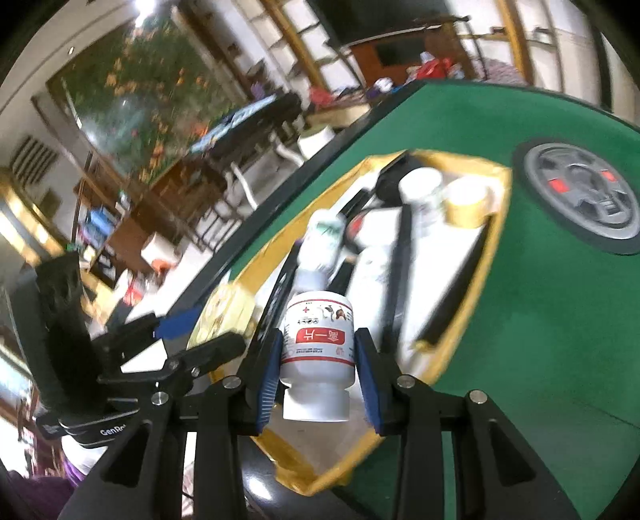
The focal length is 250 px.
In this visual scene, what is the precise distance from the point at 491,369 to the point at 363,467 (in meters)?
0.110

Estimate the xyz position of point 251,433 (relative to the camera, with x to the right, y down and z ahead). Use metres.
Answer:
(-0.021, 0.050, 0.062)

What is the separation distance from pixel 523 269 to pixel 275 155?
2808 millimetres

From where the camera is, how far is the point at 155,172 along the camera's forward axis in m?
2.188

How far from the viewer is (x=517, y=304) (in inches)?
5.53

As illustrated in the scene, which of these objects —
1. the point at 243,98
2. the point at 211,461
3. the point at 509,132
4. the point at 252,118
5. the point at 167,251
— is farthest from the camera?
the point at 243,98

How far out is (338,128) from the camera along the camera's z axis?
7.179 feet

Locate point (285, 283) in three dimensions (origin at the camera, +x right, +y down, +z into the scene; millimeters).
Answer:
(-29, 12, 220)

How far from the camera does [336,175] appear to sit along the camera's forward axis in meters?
0.352

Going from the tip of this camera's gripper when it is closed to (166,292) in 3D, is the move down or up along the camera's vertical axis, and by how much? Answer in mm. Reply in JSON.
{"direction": "down", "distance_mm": 172}

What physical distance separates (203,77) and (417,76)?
2.474 metres

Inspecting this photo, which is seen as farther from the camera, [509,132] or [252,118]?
[252,118]

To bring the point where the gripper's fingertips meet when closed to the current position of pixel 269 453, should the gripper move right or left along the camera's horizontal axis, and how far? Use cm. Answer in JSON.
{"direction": "left", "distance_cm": 2.9}

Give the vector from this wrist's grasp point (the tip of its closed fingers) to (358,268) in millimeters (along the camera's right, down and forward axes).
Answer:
(29, -38, 58)

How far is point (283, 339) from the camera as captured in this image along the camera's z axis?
0.110m

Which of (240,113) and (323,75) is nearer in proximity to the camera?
(240,113)

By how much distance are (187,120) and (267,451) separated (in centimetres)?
321.5

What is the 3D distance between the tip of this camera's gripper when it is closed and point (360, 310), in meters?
0.048

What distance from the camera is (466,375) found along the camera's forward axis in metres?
0.134

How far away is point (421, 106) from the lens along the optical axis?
0.408 metres

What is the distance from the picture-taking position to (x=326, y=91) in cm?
226.1

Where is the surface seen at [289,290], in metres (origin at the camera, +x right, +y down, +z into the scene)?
(-0.026, 0.018, 0.220)

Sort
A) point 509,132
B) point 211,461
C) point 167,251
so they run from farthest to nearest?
point 167,251 → point 509,132 → point 211,461

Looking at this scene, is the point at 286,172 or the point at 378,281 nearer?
the point at 378,281

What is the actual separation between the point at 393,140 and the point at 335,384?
0.391 m

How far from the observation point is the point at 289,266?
229 mm

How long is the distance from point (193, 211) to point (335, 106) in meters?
1.642
